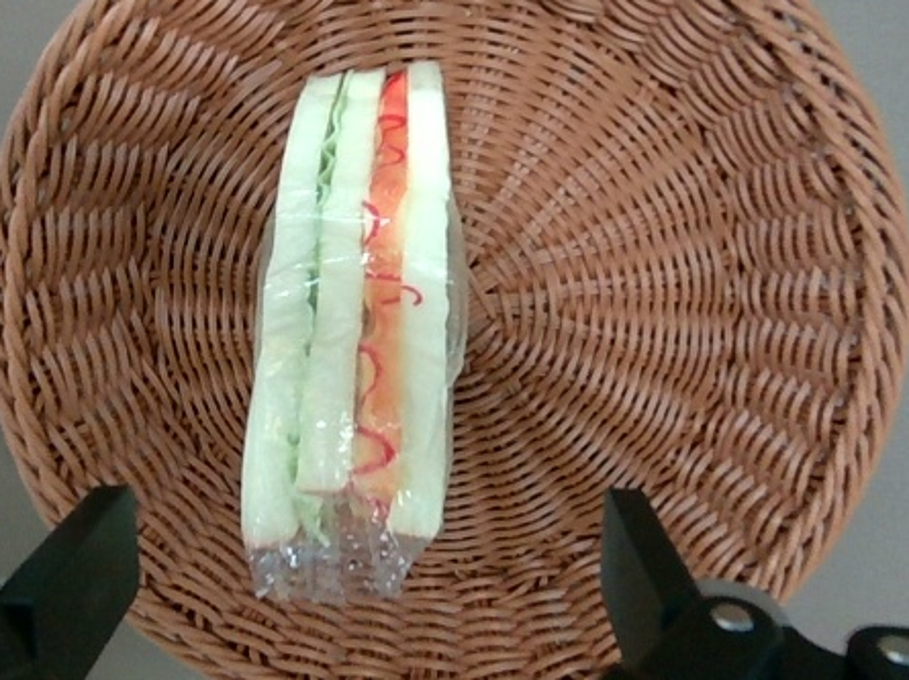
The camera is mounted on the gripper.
<question>Hey, is the plastic-wrapped triangular sandwich near (352, 321) more than 10 cm away from the gripper's fingertips if you measure in a straight line? Answer yes or no.</question>
<answer>no</answer>
<question>To end up at the plastic-wrapped triangular sandwich near (352, 321), should the reddish-brown wicker basket near (736, 156) be nudged left or right?</question>
<answer>left</answer>
<question>Is it true that advancing the gripper 30 cm would make its fingertips undershoot the reddish-brown wicker basket near (736, 156)? Answer yes or no.</question>
<answer>no</answer>
<question>Is the plastic-wrapped triangular sandwich near (352, 321) located up or down from the reddish-brown wicker basket near (736, 156), as seen in the picture?</question>
<answer>down</answer>
